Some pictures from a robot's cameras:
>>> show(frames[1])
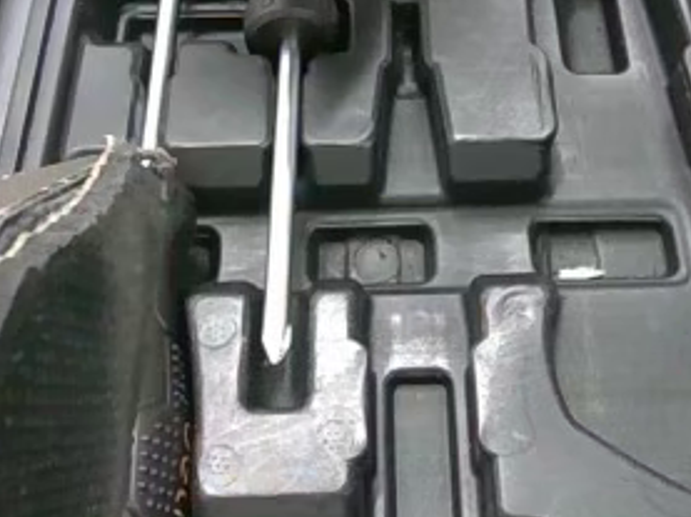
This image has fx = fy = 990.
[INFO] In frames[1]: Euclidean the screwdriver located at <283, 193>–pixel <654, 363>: 70 mm
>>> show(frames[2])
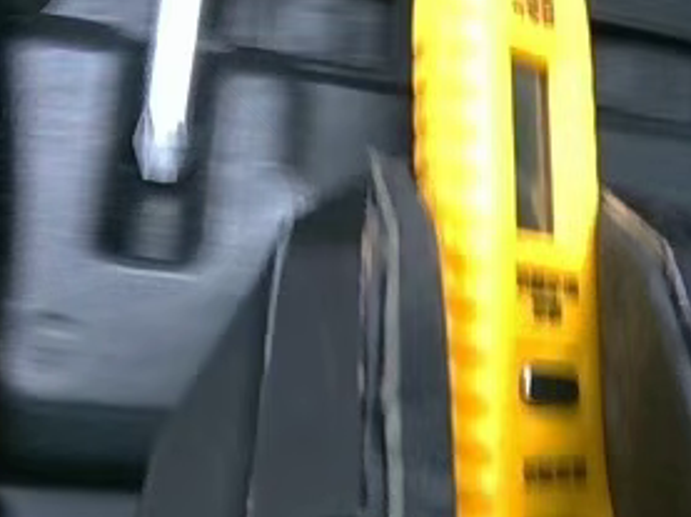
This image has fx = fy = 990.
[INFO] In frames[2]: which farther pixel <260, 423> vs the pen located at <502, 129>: The pen located at <502, 129>
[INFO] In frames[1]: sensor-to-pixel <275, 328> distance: 160 mm
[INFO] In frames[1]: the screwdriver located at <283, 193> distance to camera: 171 mm
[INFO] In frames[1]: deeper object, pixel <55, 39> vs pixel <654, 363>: Pixel <55, 39>
